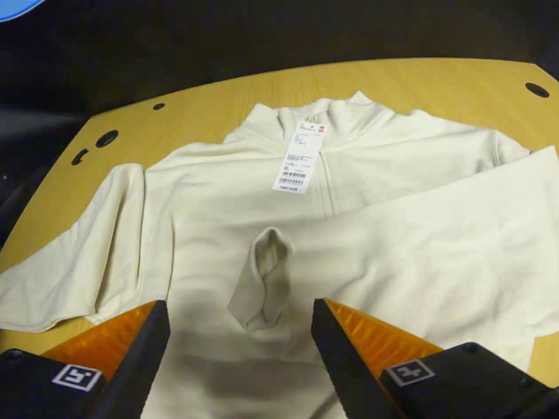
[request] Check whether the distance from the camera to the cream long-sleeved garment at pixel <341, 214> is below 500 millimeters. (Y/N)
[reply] Y
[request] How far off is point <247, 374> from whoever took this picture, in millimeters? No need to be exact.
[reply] The depth of point <247, 374> is 179 millimeters.
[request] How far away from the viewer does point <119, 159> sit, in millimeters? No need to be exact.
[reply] The camera is separated from point <119, 159> by 410 millimeters.
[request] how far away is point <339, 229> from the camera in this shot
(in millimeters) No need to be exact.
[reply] The camera depth at point <339, 229> is 242 millimeters.
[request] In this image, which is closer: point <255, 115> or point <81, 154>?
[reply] Looking at point <255, 115> and point <81, 154>, what sits nearer the lens is point <255, 115>.
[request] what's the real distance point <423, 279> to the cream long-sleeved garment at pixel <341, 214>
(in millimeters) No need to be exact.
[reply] In the real scene, point <423, 279> and the cream long-sleeved garment at pixel <341, 214> are separated by 97 millimeters, point to point.
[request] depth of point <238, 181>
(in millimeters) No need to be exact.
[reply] From the lens, point <238, 181> is about 308 millimeters away.
